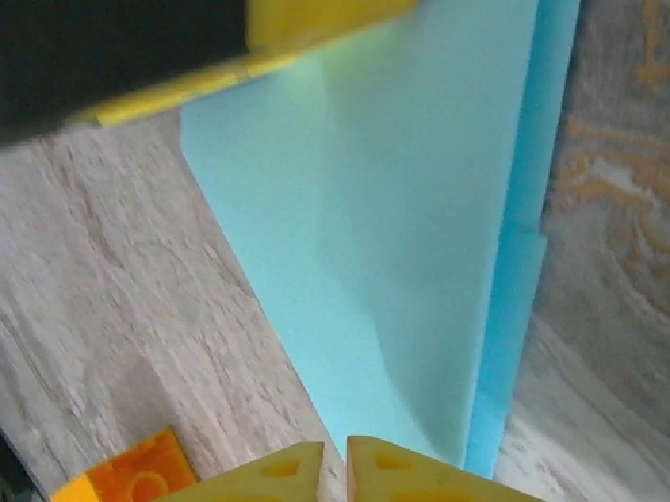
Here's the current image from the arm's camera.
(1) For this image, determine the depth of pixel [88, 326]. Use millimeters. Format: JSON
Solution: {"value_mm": 203}
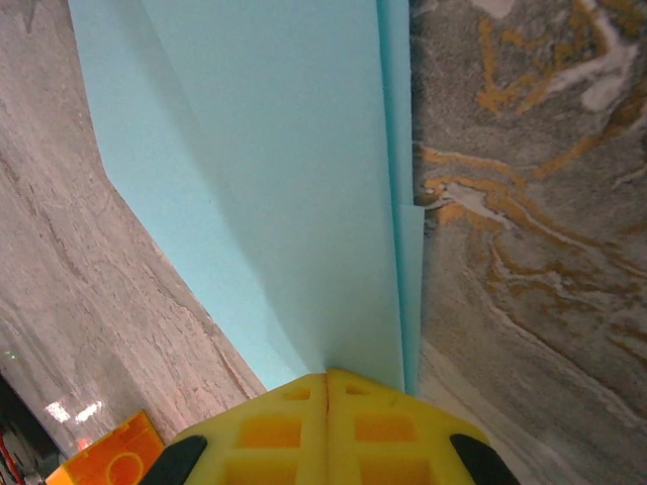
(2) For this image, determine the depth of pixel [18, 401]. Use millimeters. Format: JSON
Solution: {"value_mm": 282}
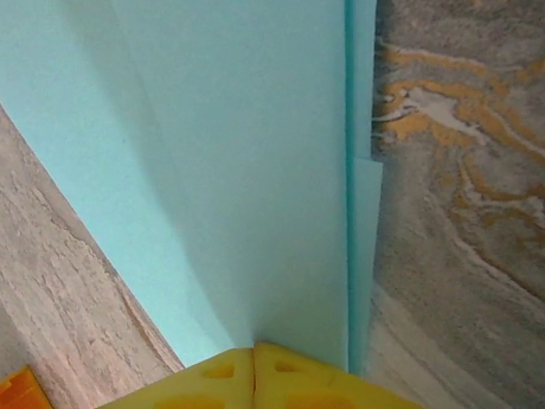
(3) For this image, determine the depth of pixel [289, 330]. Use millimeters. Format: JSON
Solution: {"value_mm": 87}
